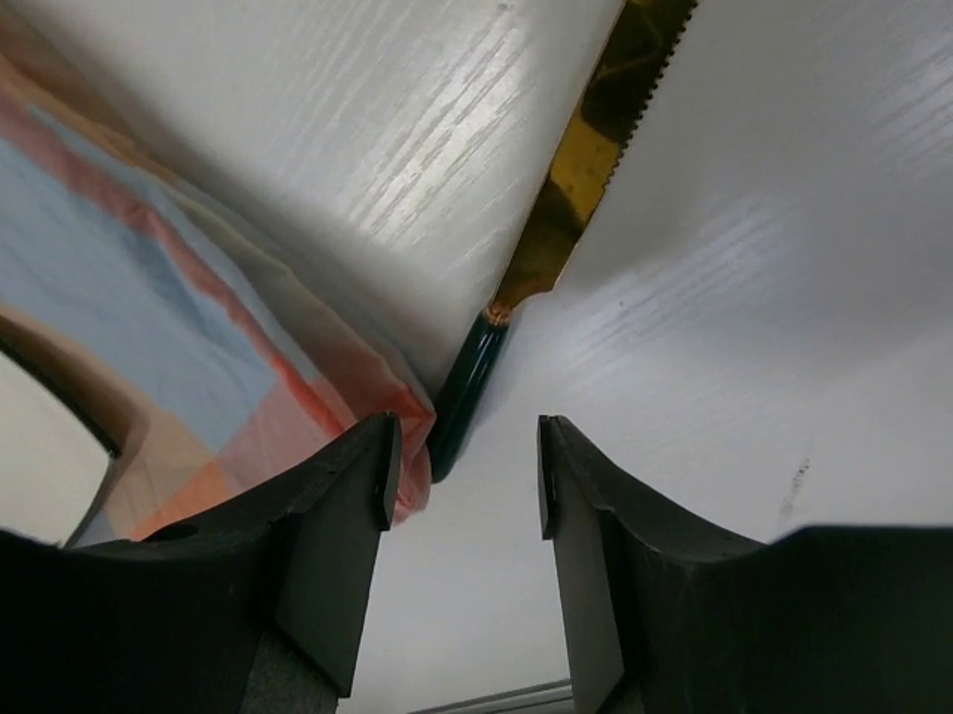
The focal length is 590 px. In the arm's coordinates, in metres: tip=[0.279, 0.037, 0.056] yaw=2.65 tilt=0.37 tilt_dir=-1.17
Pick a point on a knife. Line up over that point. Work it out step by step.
Knife: at (646, 30)
Going straight down, the gripper lands at: (507, 345)
Offset right in the image ~ 0.029 m
Offset up in the image ~ 0.086 m
Image right, in the arm's axes = (cos(yaw), sin(yaw)) = (cos(2.65), sin(2.65)) = (-0.882, 0.472)
Image up, in the arm's axes = (-sin(yaw), cos(yaw)) = (-0.472, -0.882)
Move = offset right * image right + offset up * image up = 0.029 * (-0.882, 0.472) + 0.086 * (-0.472, -0.882) = (-0.066, -0.062) m
Goal = tip + move = (0.279, 0.037) + (-0.066, -0.062) = (0.213, -0.025) m
Length of the move = sqrt((-0.066)**2 + (-0.062)**2) = 0.091 m
Lined up before moving (within 0.02 m)? 0.091 >= 0.02, so no
